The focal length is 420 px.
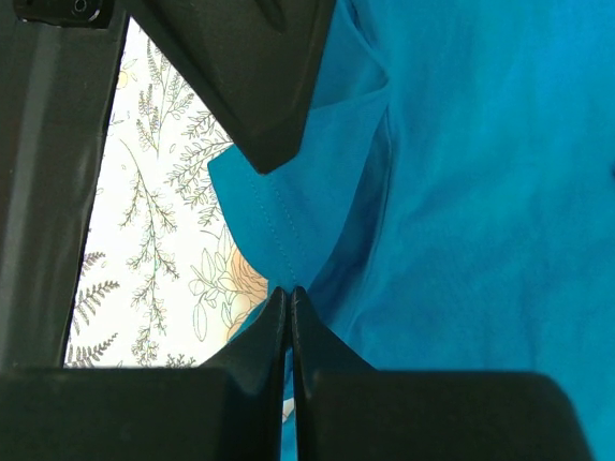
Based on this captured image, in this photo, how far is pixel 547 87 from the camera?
0.179 m

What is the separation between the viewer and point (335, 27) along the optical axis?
197 millimetres

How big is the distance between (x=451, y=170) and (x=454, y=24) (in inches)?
2.56

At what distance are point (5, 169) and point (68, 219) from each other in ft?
0.201

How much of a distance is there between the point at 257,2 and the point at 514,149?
0.137 m

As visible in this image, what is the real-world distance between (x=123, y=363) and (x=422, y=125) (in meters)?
0.205

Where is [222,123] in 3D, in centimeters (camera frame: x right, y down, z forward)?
(-2.0, -2.5, 10.0)

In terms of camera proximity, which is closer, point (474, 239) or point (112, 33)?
point (474, 239)

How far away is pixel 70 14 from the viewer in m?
0.248

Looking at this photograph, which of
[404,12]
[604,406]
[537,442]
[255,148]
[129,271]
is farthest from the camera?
[129,271]

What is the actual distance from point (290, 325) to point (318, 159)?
0.065m

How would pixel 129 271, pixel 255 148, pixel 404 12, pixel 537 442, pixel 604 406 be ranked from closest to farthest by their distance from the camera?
1. pixel 537 442
2. pixel 255 148
3. pixel 604 406
4. pixel 404 12
5. pixel 129 271

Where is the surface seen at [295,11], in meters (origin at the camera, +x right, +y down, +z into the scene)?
(-0.003, -0.046, 0.090)

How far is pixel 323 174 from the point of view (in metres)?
0.151

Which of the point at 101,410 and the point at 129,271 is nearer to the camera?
the point at 101,410

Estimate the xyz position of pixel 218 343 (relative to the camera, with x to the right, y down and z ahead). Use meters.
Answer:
(-0.047, 0.060, 0.220)

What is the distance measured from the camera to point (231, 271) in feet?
0.718

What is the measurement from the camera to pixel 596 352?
17.2 centimetres

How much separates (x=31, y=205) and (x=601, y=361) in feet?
1.026

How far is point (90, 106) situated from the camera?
24.7cm

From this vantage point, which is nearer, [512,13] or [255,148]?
[255,148]

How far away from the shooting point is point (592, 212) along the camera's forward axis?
173mm

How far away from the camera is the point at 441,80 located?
7.50 inches
